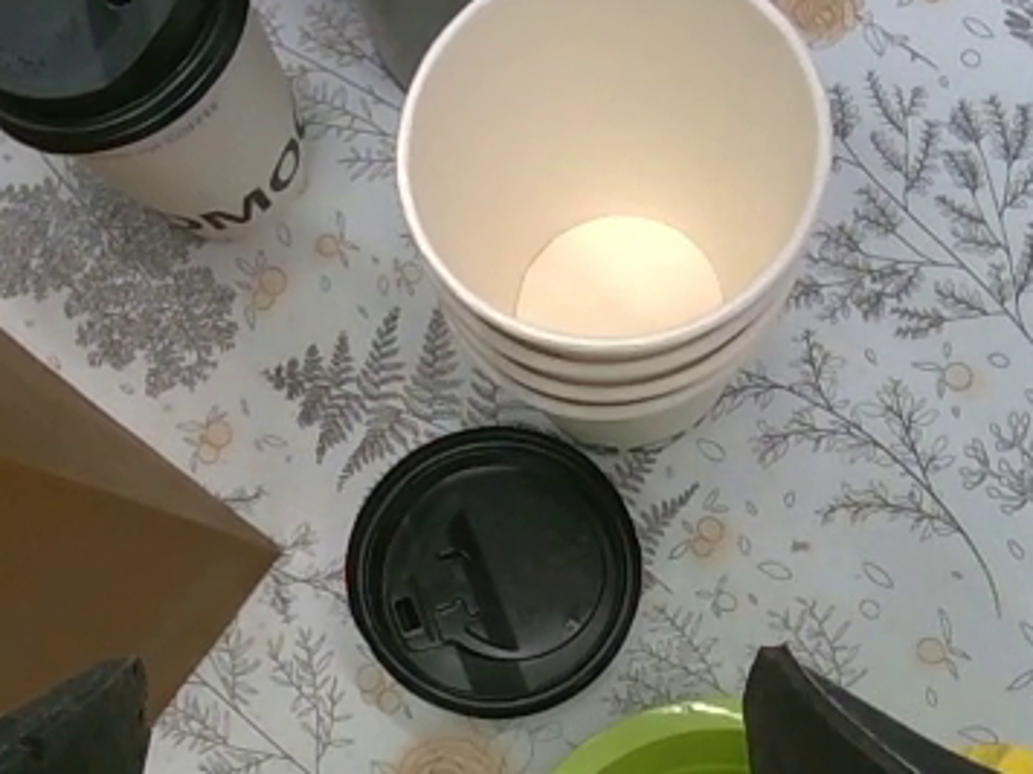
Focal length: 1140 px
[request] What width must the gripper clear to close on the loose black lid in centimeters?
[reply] 9.3
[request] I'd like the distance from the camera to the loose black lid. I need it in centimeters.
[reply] 37.0
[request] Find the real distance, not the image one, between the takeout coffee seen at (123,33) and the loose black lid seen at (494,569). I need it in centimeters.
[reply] 19.0
